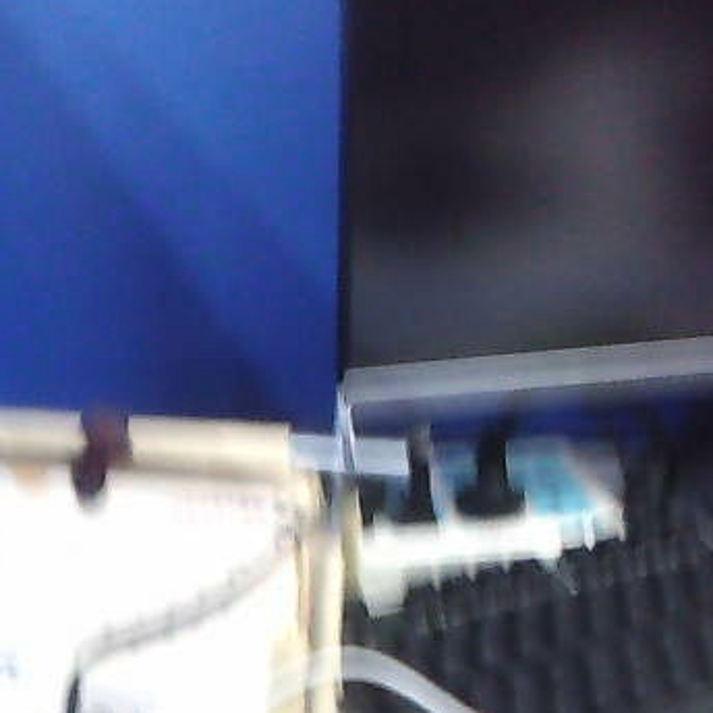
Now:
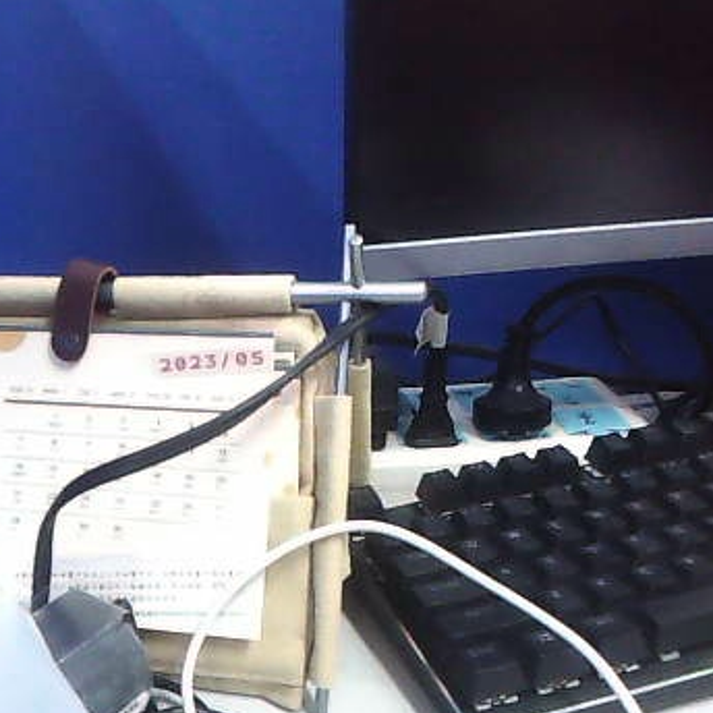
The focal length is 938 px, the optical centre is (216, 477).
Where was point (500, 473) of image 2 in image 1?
[477, 589]
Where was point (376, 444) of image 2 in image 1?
[366, 538]
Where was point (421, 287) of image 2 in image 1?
[409, 466]
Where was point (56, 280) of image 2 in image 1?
[79, 430]
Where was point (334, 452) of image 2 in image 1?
[330, 602]
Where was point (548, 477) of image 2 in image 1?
[519, 595]
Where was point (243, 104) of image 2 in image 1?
[247, 212]
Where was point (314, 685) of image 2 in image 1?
out of view
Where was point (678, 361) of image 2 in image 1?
[648, 439]
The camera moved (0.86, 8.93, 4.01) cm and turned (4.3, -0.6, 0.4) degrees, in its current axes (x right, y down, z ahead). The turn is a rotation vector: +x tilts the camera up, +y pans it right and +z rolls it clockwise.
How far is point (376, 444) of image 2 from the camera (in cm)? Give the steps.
Same point in image 1: (366, 538)
Lens distortion: small
Without the rotation = (366, 538) rotated by (-4.3, 0.6, -0.4) degrees = (378, 608)
Parallax in y = 608 − 444 = 164 px
Pixels from centre = 608 − 477 = 131 px
Depth = (focal length × move down − pixels from centre × move ahead) ÷ parallax = (938 × 8.93 − 131 × 4.01) ÷ 164 = (8376.34 − 525.31) ÷ 164 = 7851.03 ÷ 164 = 47.9 cm
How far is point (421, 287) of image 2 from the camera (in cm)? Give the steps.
Same point in image 1: (409, 466)
Lens distortion: small
Without the rotation = (409, 466) rotated by (-4.3, 0.6, -0.4) degrees = (420, 535)
Parallax in y = 535 − 287 = 248 px
Pixels from centre = 535 − 477 = 58 px
Depth = (focal length × move down − pixels from centre × move ahead) ÷ parallax = (938 × 8.93 − 58 × 4.01) ÷ 248 = (8376.34 − 232.58) ÷ 248 = 8143.76 ÷ 248 = 32.8 cm
